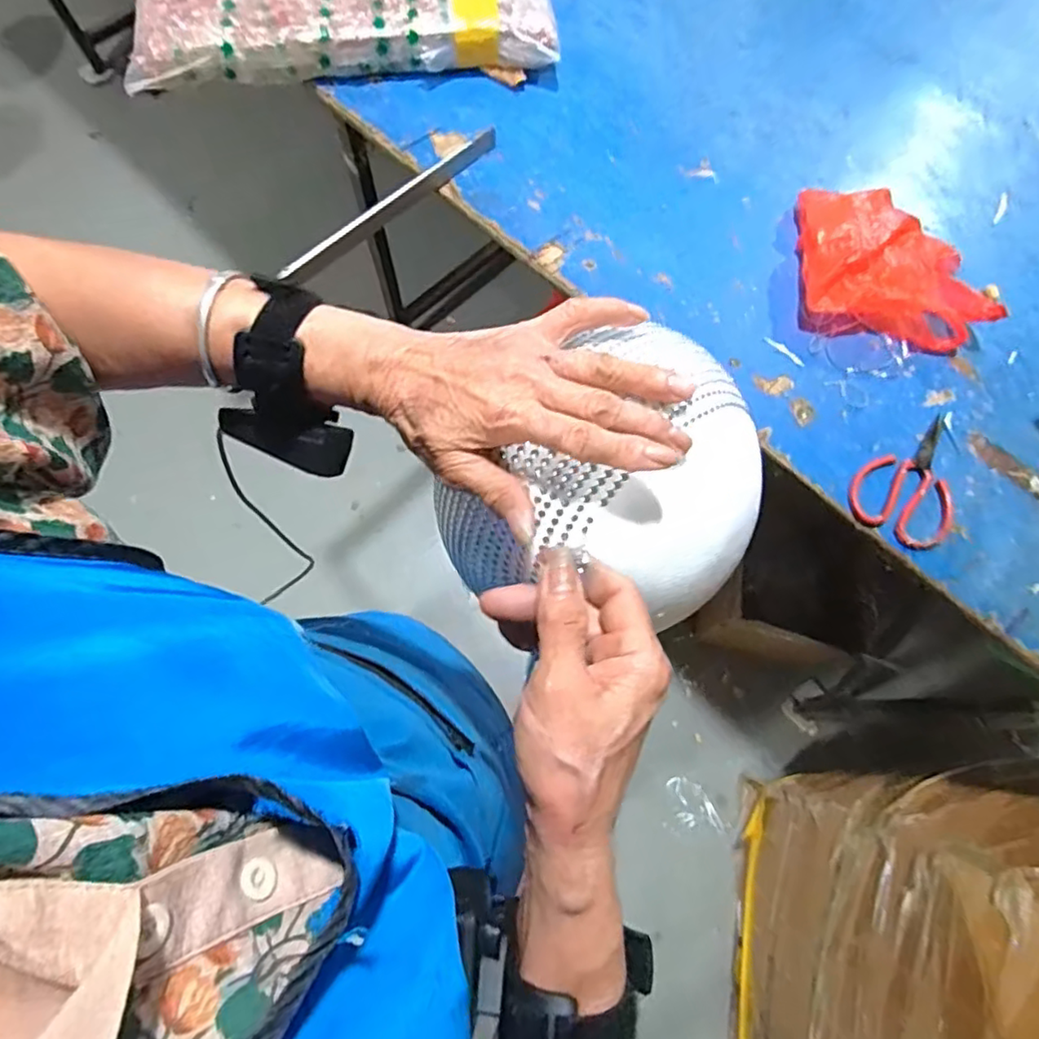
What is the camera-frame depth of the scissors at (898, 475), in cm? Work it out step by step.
Edge pixels: (937, 416), (937, 546)
True size parallel to the image plane ≈ 13.5 cm
Size in pixels = 546 − 416 = 130 px
Focal length ≈ 620 px
Distance = focal length × true size ÷ size in pixels = 620 × 13.5 ÷ 130 = 64.4 cm
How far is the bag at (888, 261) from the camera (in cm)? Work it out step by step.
Edge pixels: (799, 308), (1006, 308)
True size parallel to the image plane ≈ 23.6 cm
Size in pixels = 1006 − 799 = 207 px
Distance = focal length × true size ÷ size in pixels = 620 × 23.6 ÷ 207 = 70.7 cm
